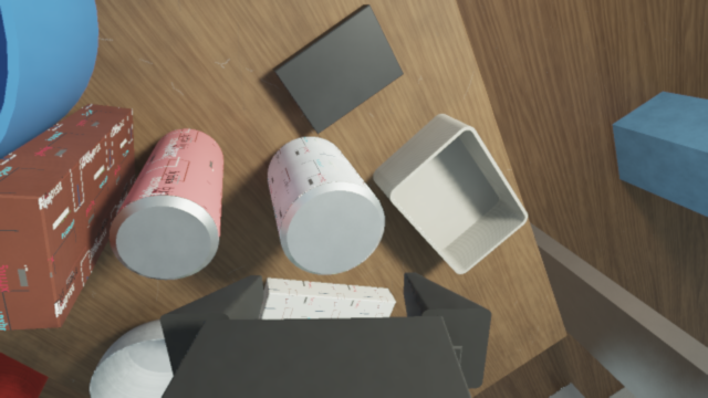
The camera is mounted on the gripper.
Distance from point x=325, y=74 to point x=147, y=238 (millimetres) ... 179 mm
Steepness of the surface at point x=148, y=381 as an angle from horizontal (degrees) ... 52°
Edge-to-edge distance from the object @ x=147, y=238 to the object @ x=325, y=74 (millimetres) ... 73 mm
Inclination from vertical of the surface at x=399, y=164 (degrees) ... 0°
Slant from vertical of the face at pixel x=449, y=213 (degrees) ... 90°
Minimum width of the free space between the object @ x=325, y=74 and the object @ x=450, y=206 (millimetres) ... 61 mm
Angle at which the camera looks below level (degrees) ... 59°
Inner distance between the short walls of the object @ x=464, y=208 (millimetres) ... 137 mm
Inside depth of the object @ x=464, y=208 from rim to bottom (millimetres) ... 44 mm
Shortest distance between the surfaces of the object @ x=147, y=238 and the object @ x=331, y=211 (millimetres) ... 38 mm
